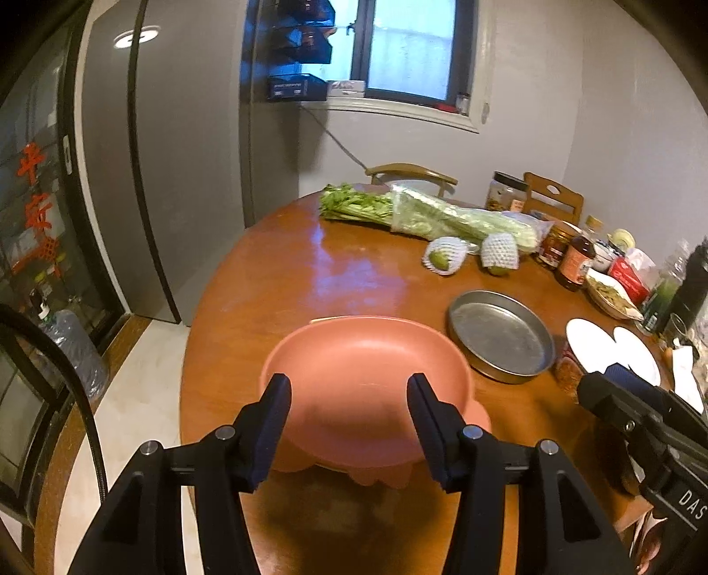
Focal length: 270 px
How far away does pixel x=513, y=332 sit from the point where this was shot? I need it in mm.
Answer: Maybe 289 mm.
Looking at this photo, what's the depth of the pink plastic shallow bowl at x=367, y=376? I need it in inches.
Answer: Looks like 8.6 in.
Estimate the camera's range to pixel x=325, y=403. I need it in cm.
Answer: Somewhere near 19.5 cm.
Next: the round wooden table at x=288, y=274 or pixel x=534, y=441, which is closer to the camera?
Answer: Pixel x=534, y=441 is in front.
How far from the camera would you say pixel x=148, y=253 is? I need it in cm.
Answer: Roughly 92.7 cm.
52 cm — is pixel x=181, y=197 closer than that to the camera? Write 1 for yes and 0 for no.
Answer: 0
